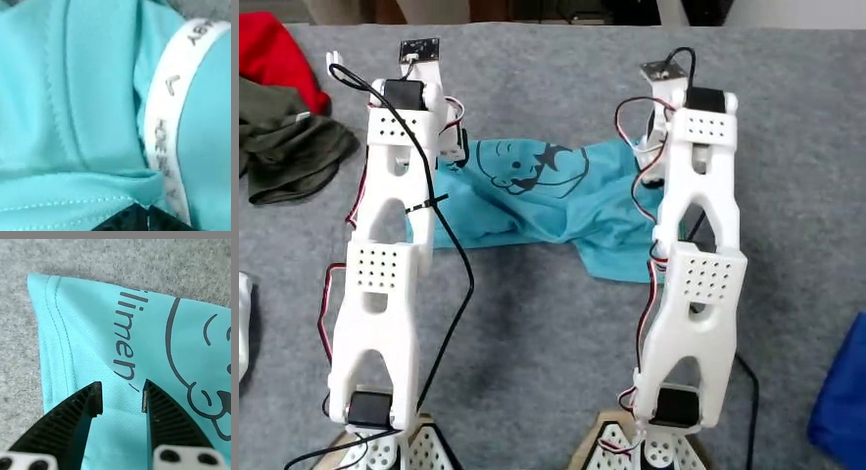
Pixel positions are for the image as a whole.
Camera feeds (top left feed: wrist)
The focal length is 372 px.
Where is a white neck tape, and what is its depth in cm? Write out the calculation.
Position in the image: (172, 113)
Edges: (163, 182), (200, 19)
Size in pixels = √((200 − 163)² + (182 − 19)²) = 167 px
True size ≈ 5.7 cm
Depth = focal length × true size / size in pixels = 372 × 5.7 / 167 = 12.7 cm
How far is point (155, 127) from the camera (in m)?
0.13
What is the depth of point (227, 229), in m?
0.14
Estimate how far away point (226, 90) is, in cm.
11.9
